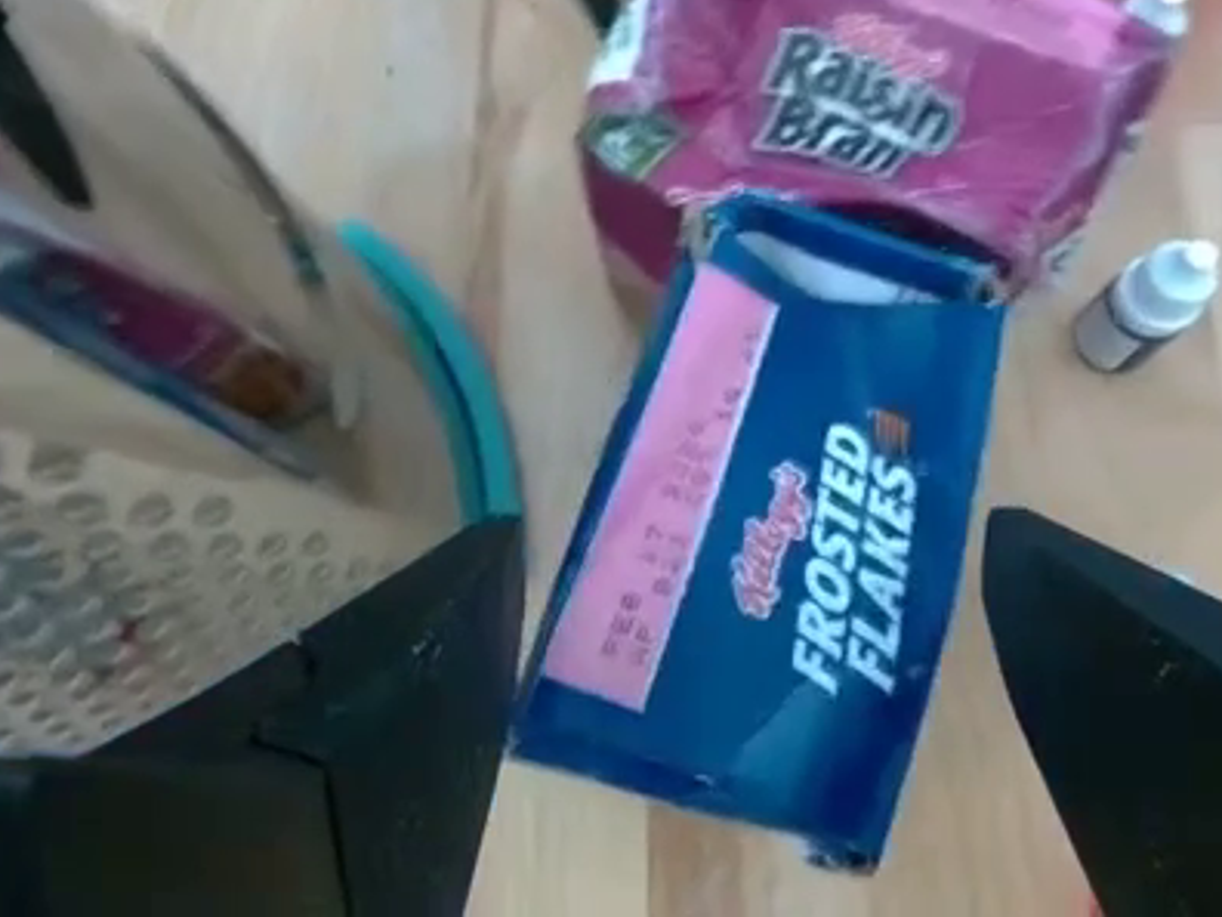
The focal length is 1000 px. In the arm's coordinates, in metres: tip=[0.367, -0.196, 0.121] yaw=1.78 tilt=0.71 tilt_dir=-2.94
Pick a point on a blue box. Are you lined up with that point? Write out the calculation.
Blue box: pixel (776, 563)
Where the gripper would land if lowered vertically: (745, 545)
Offset right in the picture ≈ 0.003 m
Offset up in the picture ≈ -0.002 m
Picture right, in the arm's axes = (cos(yaw), sin(yaw)) = (cos(1.78), sin(1.78)) = (-0.208, 0.978)
Picture up, in the arm's axes = (-sin(yaw), cos(yaw)) = (-0.978, -0.208)
Move = offset right · picture right + offset up · picture up = 0.003 · (-0.208, 0.978) + (-0.002) · (-0.978, -0.208) = (0.001, 0.003) m
Target = tip + move = (0.367, -0.196) + (0.001, 0.003) = (0.368, -0.193) m
Distance to move = √(0.001² + 0.003²) = 0.003 m
Lined up (within 0.02 m)? 0.003 < 0.02, so yes
